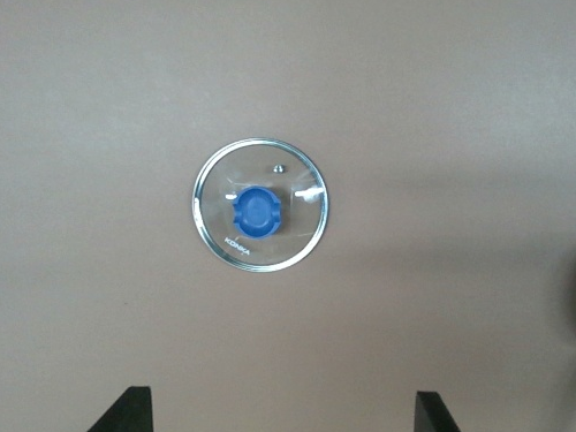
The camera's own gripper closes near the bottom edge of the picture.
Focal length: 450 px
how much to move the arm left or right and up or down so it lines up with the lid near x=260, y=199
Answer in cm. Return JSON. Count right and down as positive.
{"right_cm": -5.0, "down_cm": -8.7}

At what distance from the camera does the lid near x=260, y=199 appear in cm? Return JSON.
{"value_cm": 52.1}

